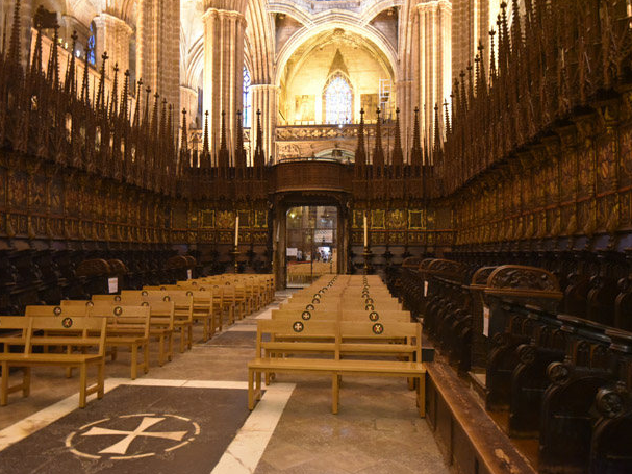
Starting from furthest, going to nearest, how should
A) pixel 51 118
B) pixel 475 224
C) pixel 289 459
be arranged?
pixel 475 224 → pixel 51 118 → pixel 289 459

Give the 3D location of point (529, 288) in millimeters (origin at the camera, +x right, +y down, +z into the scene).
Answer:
(1424, 340, 3233)

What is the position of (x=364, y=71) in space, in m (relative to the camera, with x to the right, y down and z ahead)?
(4.22, -14.28, 41.81)

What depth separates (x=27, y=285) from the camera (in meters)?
6.79

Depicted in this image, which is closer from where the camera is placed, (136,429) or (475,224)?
(136,429)

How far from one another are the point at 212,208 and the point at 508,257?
34.2ft

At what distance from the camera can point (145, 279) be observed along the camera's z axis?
12059 mm

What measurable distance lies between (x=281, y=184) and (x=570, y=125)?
10.2 m

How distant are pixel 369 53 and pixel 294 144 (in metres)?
11.4

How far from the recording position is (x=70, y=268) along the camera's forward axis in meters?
8.75

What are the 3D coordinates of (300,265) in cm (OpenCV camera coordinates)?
(-73, 131, 2252)

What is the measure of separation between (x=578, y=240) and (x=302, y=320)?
409cm

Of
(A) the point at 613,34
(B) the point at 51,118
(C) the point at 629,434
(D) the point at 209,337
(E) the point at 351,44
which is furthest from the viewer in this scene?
(E) the point at 351,44

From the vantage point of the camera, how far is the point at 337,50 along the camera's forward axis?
4175 centimetres

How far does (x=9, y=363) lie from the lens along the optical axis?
4.26m

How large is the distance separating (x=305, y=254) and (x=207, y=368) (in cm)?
2588

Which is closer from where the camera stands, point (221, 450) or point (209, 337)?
point (221, 450)

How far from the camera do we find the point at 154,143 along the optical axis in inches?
561

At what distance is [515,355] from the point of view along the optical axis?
2790mm

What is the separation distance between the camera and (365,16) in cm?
3731

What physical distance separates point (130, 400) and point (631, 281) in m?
4.29

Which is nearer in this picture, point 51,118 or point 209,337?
point 209,337

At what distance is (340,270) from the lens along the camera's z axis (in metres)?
15.9
